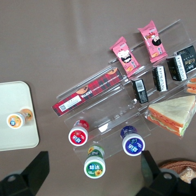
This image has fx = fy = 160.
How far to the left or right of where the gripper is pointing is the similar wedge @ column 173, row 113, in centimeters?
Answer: 17.3 cm to the right, roughly.
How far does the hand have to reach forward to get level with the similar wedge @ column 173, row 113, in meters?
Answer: About 0.230 m along the axis.
